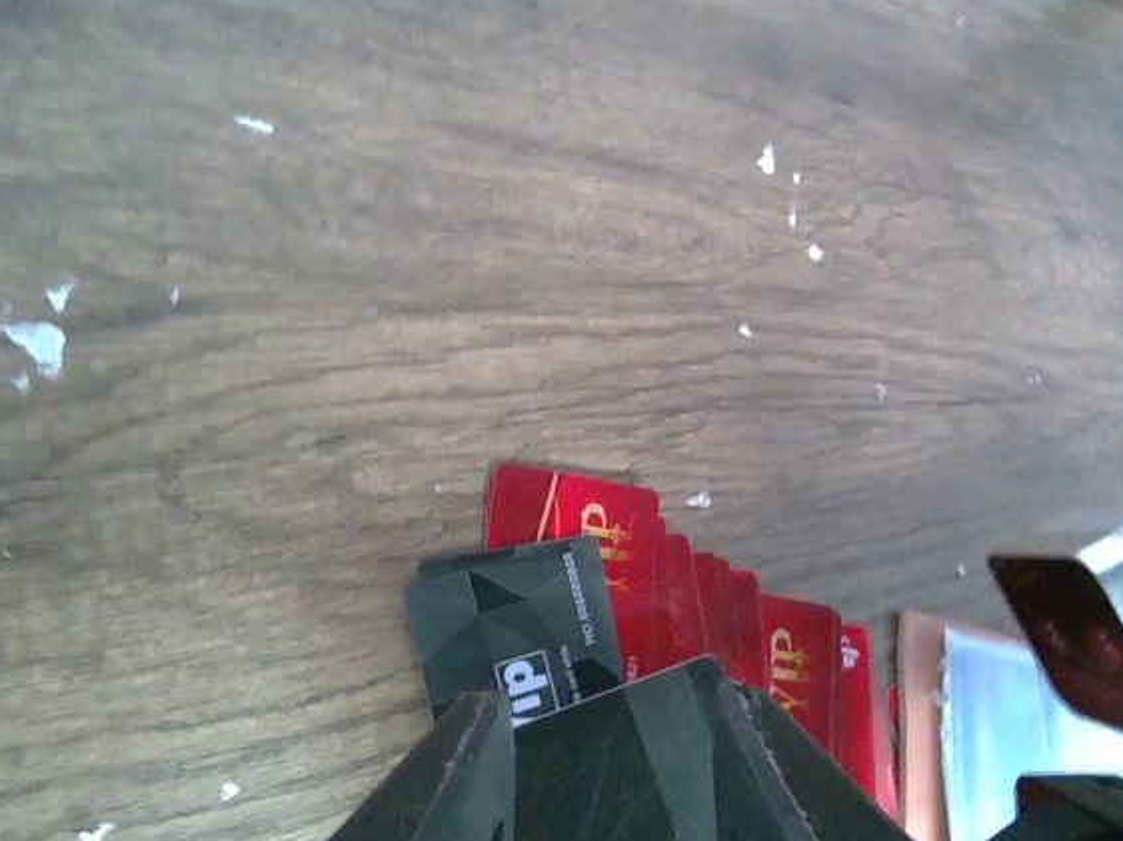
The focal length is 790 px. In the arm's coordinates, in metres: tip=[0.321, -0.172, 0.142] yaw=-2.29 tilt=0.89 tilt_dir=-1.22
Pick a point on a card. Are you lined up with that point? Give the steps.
Card: at (514, 622)
Where the gripper would land, going straight down: (359, 721)
Gap right in the picture ~ 0.039 m
Gap up in the picture ~ 0.026 m
Picture right, in the arm's axes = (cos(yaw), sin(yaw)) = (cos(-2.29), sin(-2.29)) = (-0.659, -0.752)
Picture up, in the arm's axes = (-sin(yaw), cos(yaw)) = (0.752, -0.659)
Move = gap right * picture right + gap up * picture up = 0.039 * (-0.659, -0.752) + 0.026 * (0.752, -0.659) = (-0.006, -0.046) m
Target = tip + move = (0.321, -0.172) + (-0.006, -0.046) = (0.315, -0.218) m
Distance to move = sqrt((-0.006)**2 + (-0.046)**2) = 0.046 m
Lined up (within 0.02 m)? 0.046 >= 0.02, so no
